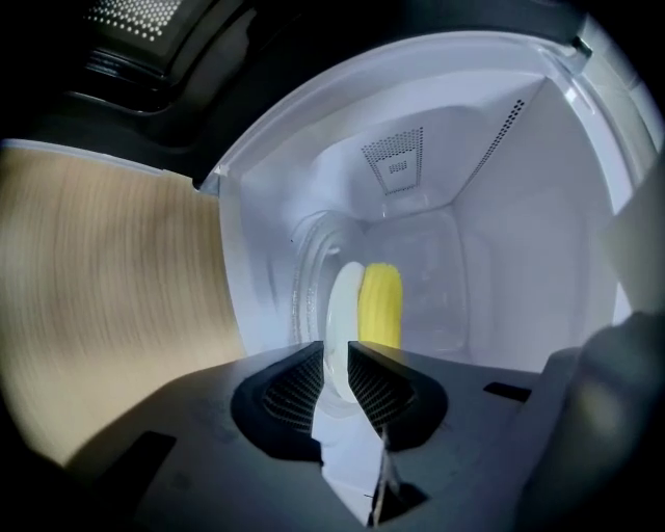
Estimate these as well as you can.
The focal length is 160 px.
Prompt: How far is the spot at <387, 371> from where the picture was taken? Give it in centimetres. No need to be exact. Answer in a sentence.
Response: From the viewpoint of this photo, the spot at <387, 371> is 6 centimetres away.

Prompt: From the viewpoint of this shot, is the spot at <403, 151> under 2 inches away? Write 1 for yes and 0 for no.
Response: 0

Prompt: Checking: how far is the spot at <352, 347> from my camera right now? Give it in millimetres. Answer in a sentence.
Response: The spot at <352, 347> appears at a camera distance of 93 millimetres.

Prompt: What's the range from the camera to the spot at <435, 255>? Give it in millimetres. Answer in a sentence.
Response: The spot at <435, 255> appears at a camera distance of 244 millimetres.

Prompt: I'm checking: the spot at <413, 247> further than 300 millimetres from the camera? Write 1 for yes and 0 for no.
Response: 0

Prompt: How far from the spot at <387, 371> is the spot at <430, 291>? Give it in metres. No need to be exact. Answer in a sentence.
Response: distance from the spot at <430, 291> to the spot at <387, 371> is roughly 0.24 metres

